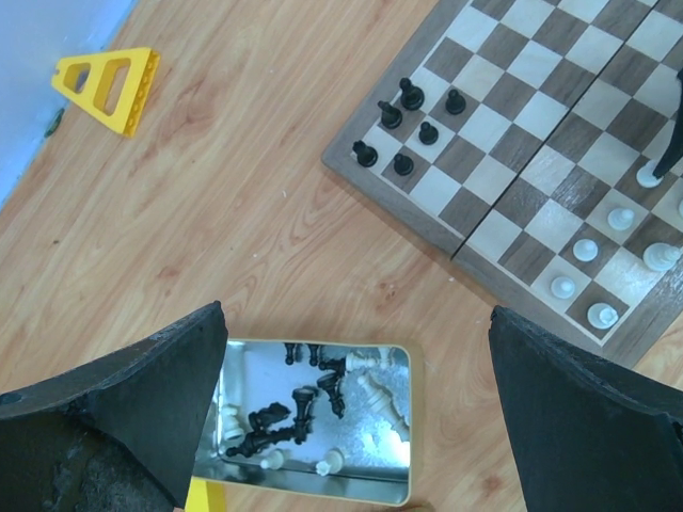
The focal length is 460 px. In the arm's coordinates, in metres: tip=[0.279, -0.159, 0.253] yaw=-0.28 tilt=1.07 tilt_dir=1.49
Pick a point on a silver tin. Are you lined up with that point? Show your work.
Silver tin: pixel (386, 421)
Where the gripper would land if it went straight down: (454, 324)
Error right in the image ~ -0.056 m
Error up in the image ~ -0.081 m
Image right, in the arm's axes = (cos(yaw), sin(yaw)) = (cos(-0.28), sin(-0.28)) = (0.961, -0.276)
Image up, in the arm's axes = (-sin(yaw), cos(yaw)) = (0.276, 0.961)
Move = error right * image right + error up * image up = -0.056 * (0.961, -0.276) + (-0.081) * (0.276, 0.961) = (-0.076, -0.062) m
New position = tip + move = (0.279, -0.159) + (-0.076, -0.062) = (0.203, -0.221) m
Length of the move = sqrt((-0.076)**2 + (-0.062)**2) = 0.098 m
Lined up (within 0.02 m)? 0.098 >= 0.02, so no
